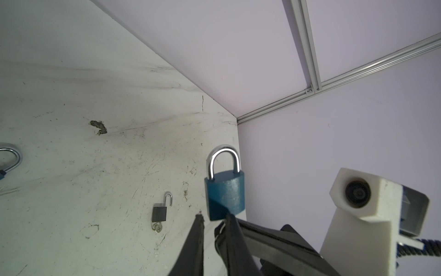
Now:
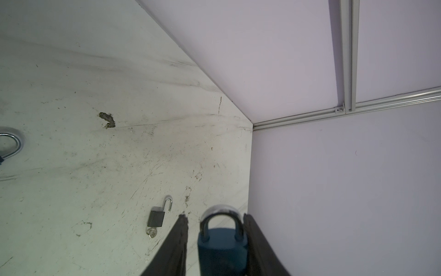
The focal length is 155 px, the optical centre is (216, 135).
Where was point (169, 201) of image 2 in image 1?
[169, 196]
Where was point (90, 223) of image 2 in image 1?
[97, 225]
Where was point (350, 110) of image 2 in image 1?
[318, 89]
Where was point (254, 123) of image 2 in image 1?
[238, 117]
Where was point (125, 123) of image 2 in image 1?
[116, 128]
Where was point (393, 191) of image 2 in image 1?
[363, 151]
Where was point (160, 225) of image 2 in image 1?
[164, 219]
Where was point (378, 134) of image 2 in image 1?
[343, 106]
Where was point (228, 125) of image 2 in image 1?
[213, 121]
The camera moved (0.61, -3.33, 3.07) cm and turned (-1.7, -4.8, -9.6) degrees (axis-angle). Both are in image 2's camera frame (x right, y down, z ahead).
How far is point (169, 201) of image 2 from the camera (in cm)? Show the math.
Same point in image 1: (169, 196)
Lens distortion: small, but non-square pixels can throw off triangulation
Depth by eye ≈ 37.0 cm
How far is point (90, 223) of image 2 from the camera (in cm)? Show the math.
Same point in image 1: (97, 225)
Lens distortion: small, but non-square pixels can throw off triangulation
Depth by eye ≈ 25.3 cm
